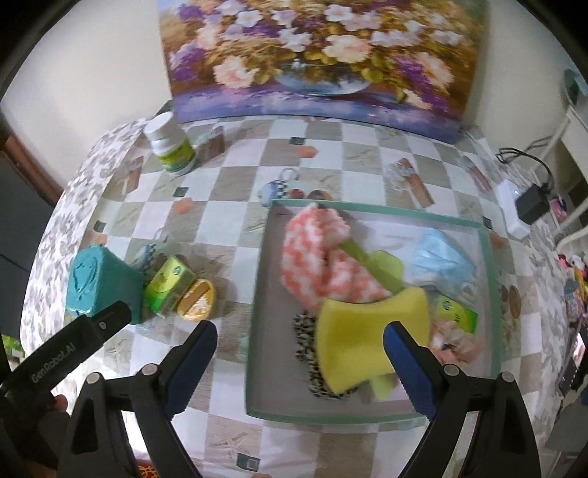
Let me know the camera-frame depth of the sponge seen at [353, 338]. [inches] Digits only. 6.1
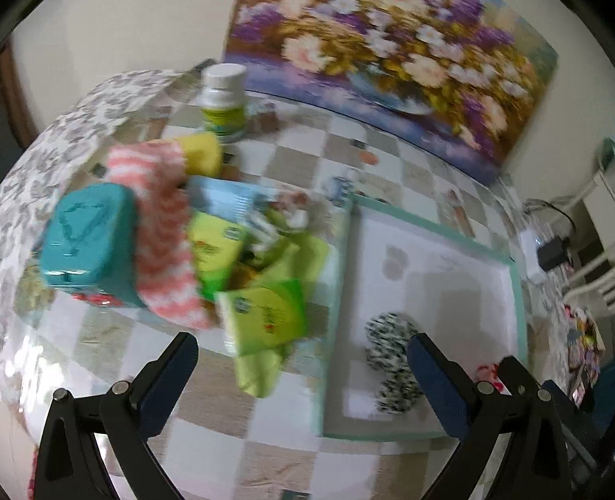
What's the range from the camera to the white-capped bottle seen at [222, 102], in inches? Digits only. 9.9
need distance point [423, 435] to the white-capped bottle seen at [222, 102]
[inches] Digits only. 16.8
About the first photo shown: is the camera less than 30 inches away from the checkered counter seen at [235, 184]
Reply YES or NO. YES
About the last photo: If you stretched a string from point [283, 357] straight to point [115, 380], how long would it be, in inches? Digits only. 6.3
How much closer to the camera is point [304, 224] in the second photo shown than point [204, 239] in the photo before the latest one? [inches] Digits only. 1.5
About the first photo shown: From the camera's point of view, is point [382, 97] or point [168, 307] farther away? point [382, 97]
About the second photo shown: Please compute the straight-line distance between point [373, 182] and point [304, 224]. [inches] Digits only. 5.7
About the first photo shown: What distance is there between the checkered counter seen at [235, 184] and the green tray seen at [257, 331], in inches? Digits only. 8.2
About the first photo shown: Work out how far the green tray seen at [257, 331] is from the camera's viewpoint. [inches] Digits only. 8.8
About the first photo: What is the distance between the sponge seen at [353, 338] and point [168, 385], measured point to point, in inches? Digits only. 5.1
